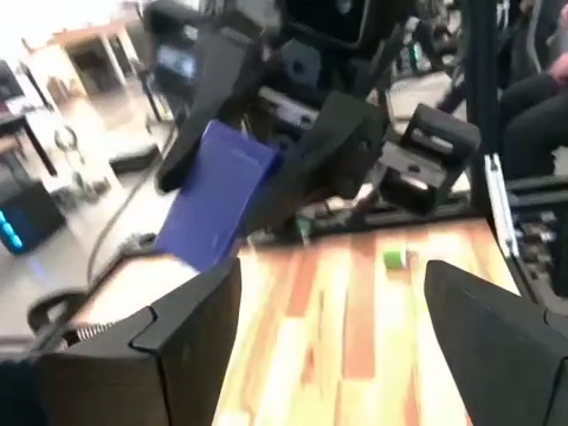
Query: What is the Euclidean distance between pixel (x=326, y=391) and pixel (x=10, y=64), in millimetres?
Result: 4504
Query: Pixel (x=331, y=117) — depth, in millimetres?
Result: 173
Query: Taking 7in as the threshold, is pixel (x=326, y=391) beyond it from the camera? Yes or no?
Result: Yes.
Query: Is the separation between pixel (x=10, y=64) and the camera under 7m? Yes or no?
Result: Yes.
